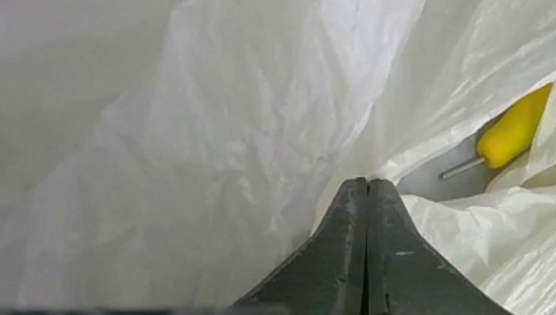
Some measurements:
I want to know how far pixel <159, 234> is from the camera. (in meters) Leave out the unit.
0.143
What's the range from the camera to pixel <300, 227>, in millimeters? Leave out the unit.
135
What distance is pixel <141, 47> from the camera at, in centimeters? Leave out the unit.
15.4
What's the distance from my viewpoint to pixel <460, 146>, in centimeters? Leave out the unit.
22.2
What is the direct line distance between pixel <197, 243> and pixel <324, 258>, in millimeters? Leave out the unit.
47
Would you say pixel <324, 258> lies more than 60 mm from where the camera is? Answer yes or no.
yes
